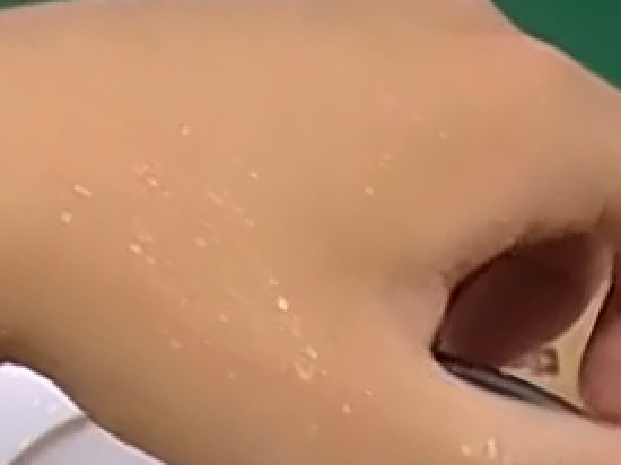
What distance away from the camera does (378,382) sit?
0.620 ft

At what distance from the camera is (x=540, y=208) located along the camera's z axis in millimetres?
205

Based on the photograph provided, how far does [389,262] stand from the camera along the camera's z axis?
0.195 m

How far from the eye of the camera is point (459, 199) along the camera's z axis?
0.197 meters

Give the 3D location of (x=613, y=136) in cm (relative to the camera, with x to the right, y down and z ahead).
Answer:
(4.3, -1.4, 21.0)

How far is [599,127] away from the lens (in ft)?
0.684

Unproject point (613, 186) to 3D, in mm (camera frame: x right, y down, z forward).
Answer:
(44, -7, 212)

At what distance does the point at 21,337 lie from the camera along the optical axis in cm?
19.0

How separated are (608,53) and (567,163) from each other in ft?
1.620

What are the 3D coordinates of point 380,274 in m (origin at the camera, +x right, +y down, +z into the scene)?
(0.009, 0.006, 0.194)

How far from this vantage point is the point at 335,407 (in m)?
0.187

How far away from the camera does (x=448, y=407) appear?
19.0 cm

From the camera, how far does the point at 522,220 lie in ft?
0.670
